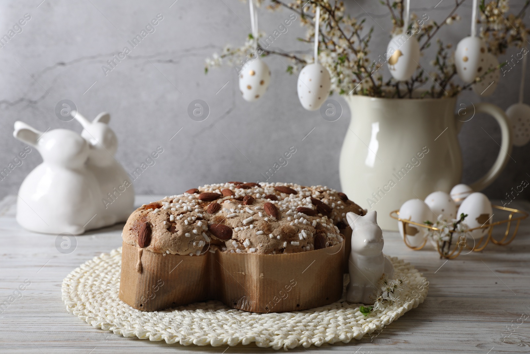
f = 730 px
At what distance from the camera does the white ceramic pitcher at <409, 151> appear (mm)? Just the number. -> 960
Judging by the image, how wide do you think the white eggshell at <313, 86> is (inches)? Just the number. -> 1.6
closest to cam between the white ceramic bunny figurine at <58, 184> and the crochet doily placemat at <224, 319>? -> crochet doily placemat
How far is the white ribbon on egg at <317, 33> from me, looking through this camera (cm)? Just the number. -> 90.3
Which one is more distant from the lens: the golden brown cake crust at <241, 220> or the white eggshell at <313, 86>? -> white eggshell
